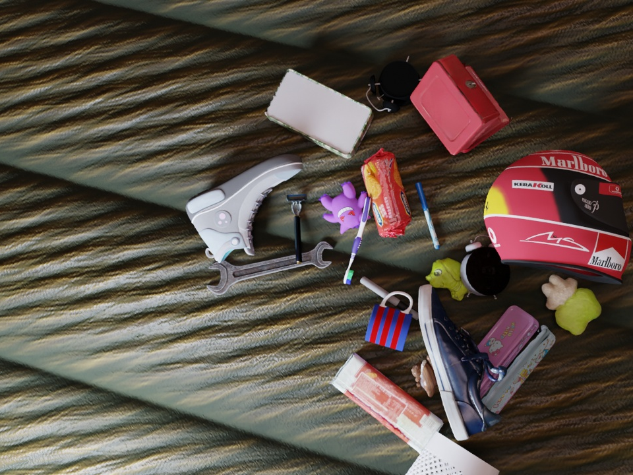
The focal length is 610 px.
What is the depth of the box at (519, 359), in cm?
118.0
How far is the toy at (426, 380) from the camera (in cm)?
118.6
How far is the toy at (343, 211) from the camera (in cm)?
122.3
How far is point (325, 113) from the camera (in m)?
1.224
